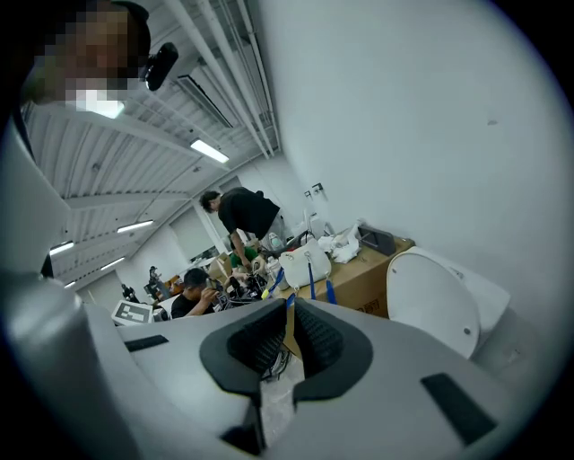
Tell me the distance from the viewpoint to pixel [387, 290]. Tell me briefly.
Pixel [387, 290] sits about 17.4 in away.
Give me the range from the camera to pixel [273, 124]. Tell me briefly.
Its depth is about 86.7 in.
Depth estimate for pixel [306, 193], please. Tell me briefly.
That's 120.4 in.
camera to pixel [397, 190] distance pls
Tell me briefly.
Pixel [397, 190] sits about 19.9 in away.
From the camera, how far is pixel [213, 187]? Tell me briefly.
Its depth is about 155.1 in.
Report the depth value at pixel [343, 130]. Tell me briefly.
The depth is 26.1 in.
